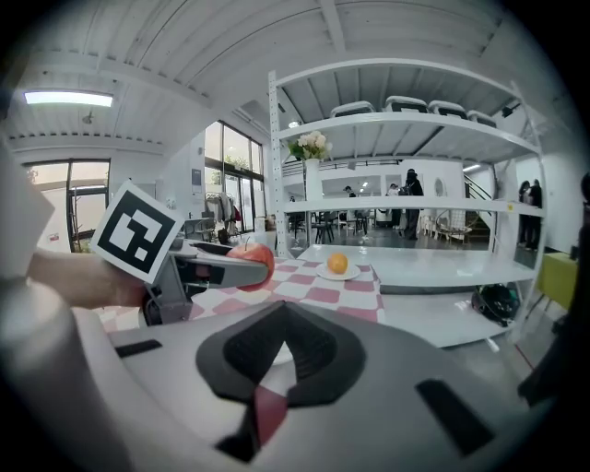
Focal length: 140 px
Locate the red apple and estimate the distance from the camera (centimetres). [268, 256], 20.5 centimeters
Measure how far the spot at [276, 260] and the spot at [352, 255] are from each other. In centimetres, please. 58.3
